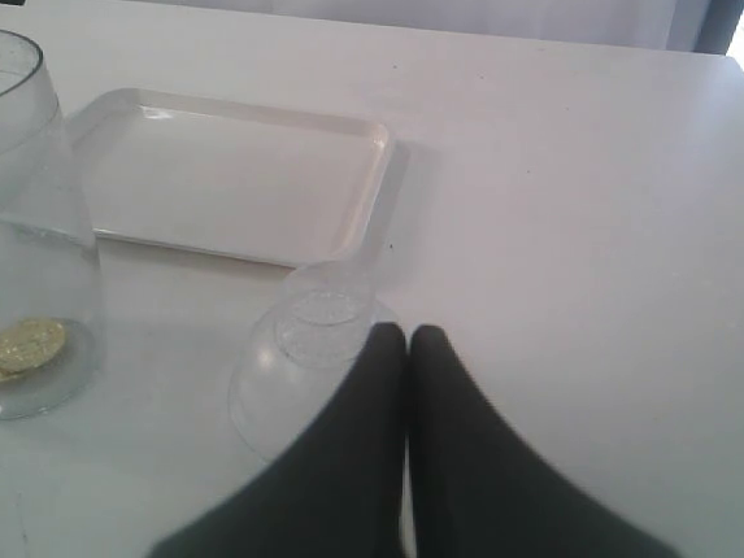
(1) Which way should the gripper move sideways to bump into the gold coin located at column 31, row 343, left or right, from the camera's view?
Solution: left
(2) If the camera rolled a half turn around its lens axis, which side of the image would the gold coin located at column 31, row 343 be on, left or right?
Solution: right
